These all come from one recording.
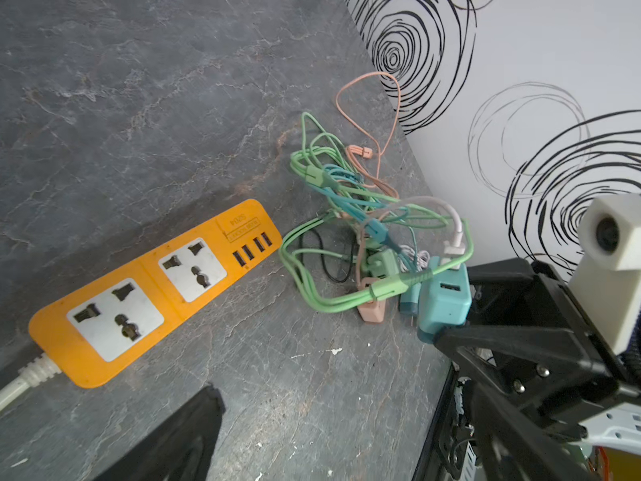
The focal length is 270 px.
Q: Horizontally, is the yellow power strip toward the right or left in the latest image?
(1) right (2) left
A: 2
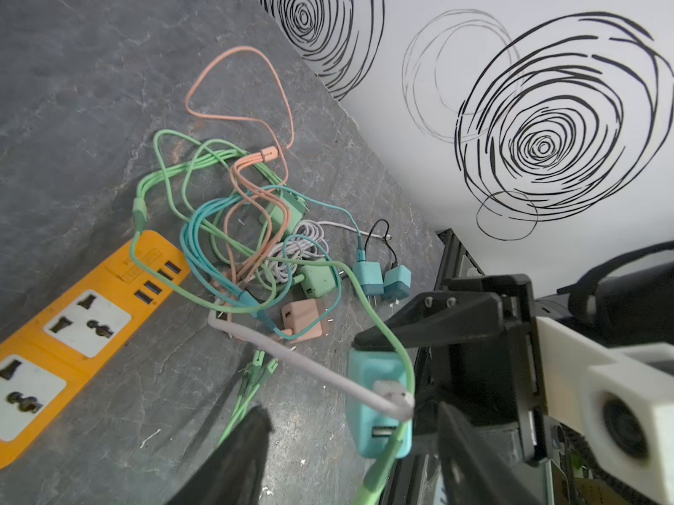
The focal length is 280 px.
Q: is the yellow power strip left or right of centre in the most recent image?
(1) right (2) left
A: 2
